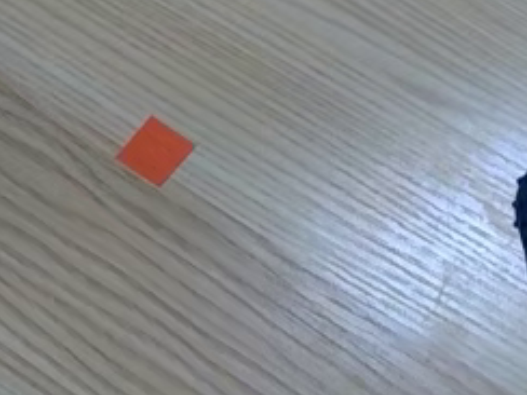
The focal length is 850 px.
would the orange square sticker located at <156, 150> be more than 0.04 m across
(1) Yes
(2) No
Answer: (2)
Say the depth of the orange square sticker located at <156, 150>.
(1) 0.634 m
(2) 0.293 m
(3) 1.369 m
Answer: (2)
